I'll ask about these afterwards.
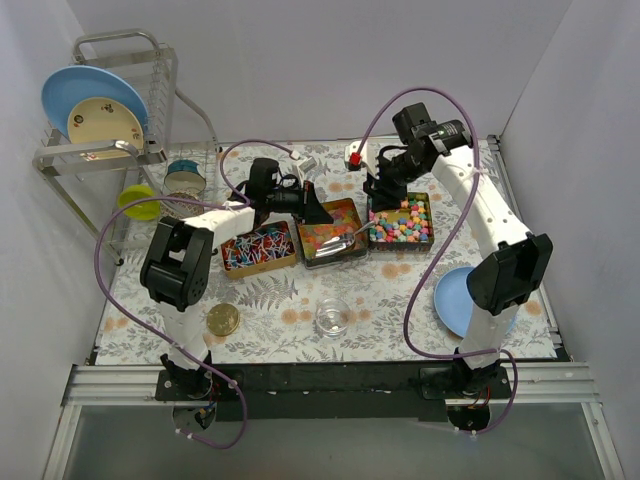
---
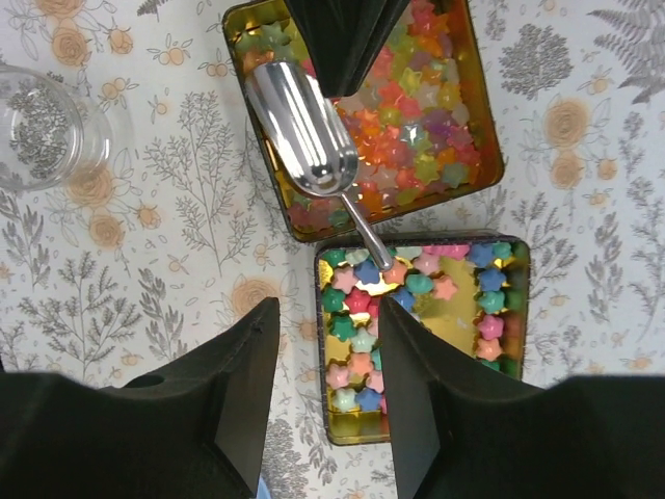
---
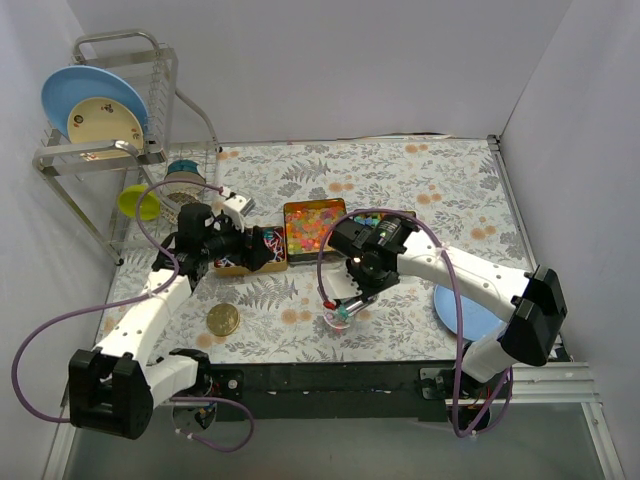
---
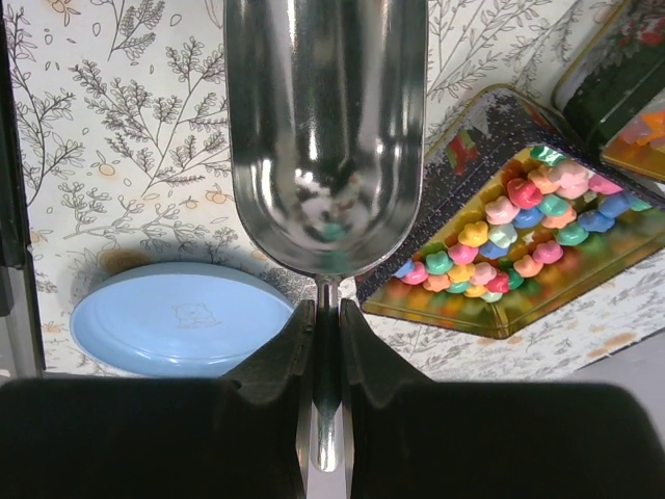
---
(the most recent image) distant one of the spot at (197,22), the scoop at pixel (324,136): the spot at (197,22)
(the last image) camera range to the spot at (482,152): 21.9 cm
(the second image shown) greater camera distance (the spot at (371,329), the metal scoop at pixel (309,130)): the spot at (371,329)
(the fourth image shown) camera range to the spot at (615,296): 44.8 cm
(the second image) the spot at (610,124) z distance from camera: 35.5 cm
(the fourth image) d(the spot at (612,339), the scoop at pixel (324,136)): 59.0 cm
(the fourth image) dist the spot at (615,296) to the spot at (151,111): 48.8 cm
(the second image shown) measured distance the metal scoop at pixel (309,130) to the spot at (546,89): 21.5 cm
